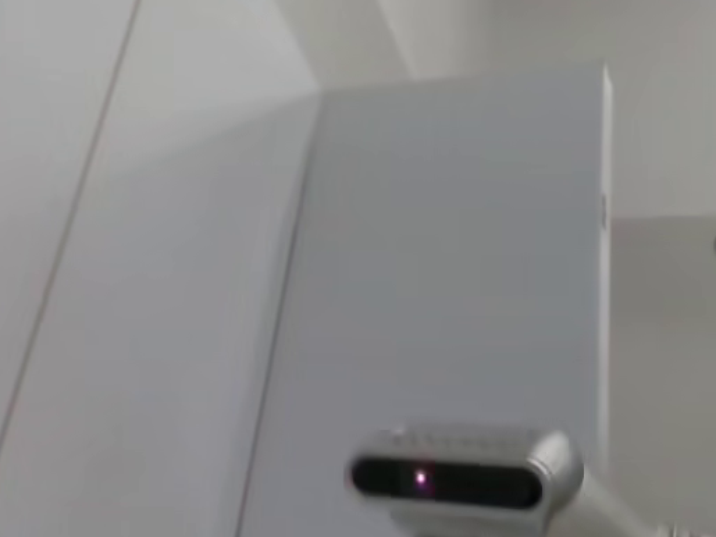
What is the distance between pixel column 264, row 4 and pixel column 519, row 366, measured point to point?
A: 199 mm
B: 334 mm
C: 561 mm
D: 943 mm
C

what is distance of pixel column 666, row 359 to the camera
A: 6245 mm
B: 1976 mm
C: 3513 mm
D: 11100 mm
B

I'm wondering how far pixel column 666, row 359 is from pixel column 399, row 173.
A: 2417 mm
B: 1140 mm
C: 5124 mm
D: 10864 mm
B

